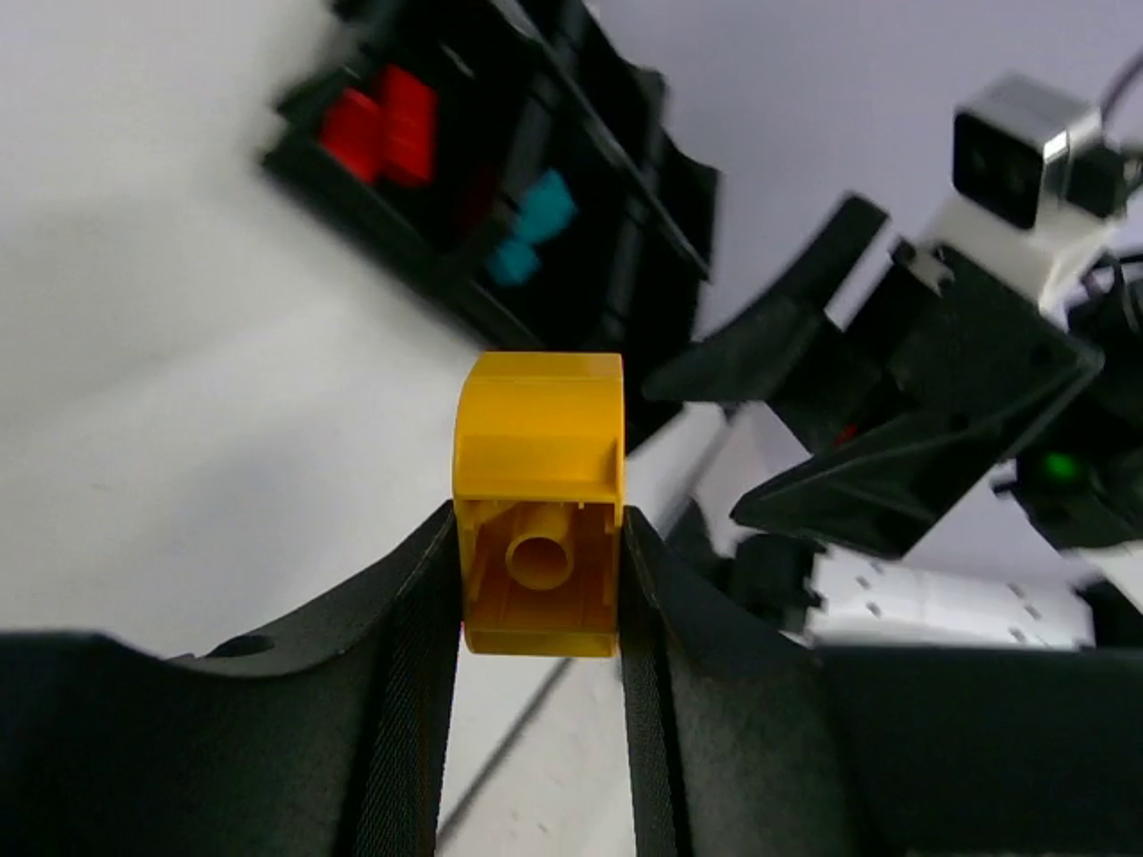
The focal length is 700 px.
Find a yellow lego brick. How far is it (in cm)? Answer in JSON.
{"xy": [538, 450], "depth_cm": 13.0}
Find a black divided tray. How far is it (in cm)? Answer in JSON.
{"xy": [538, 97], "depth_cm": 45.9}
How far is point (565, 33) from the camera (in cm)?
48.0
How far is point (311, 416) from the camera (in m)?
0.386
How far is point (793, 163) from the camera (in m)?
0.692
